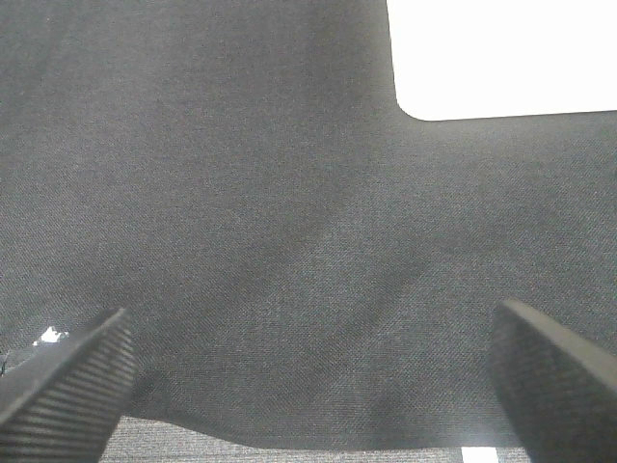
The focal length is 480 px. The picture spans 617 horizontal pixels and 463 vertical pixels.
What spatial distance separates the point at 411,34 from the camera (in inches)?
18.65

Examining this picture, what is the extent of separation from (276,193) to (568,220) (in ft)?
0.756

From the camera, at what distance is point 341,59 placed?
19.40 inches

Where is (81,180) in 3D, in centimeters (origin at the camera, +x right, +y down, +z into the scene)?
(-20.5, -3.1, 43.9)

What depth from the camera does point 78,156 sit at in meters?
0.455

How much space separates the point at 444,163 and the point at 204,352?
246mm

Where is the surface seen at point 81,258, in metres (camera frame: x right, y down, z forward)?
(-0.185, 0.035, 0.395)

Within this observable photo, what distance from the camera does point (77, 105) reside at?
19.33 inches

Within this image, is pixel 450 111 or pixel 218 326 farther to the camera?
pixel 450 111

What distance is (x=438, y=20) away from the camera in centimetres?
47.2

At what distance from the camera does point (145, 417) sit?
32.4cm

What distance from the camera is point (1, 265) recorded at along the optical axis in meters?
0.398

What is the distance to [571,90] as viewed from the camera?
1.360 feet

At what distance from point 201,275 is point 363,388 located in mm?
149

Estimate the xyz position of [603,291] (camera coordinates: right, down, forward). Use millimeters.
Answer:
(205, 53, 339)

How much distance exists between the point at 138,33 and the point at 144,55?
4.1 cm

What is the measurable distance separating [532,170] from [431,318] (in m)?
0.157

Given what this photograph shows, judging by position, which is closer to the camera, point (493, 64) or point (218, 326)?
point (218, 326)

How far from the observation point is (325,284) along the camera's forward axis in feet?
1.190

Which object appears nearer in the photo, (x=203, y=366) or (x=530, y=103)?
(x=203, y=366)

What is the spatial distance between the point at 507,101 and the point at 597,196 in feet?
0.356
